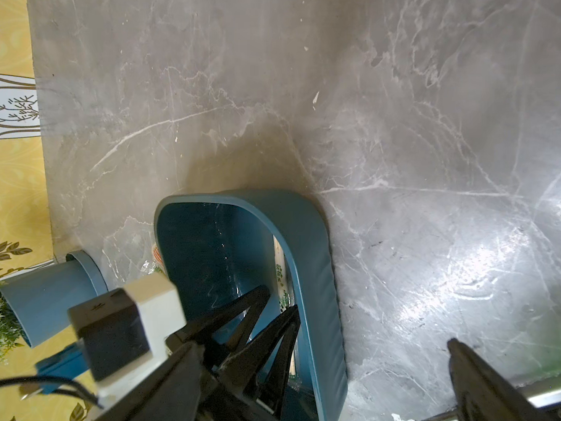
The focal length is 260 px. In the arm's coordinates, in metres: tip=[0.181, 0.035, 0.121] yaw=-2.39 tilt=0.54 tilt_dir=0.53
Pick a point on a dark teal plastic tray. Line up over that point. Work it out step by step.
Dark teal plastic tray: at (215, 231)
Going straight down, the gripper lands at: (397, 231)
Offset right in the picture ~ -0.185 m
Offset up in the picture ~ -0.037 m
Picture right, in the arm's axes = (cos(yaw), sin(yaw)) = (cos(-2.39), sin(-2.39)) = (-0.731, -0.683)
Picture up, in the arm's axes = (-sin(yaw), cos(yaw)) = (0.683, -0.731)
Move = offset right * picture right + offset up * picture up = -0.185 * (-0.731, -0.683) + (-0.037) * (0.683, -0.731) = (0.110, 0.153) m
Goal = tip + move = (0.181, 0.035) + (0.110, 0.153) = (0.291, 0.188) m
Length of the move = sqrt(0.110**2 + 0.153**2) = 0.188 m
Lined up before the move (within 0.02 m)? 0.188 >= 0.02, so no
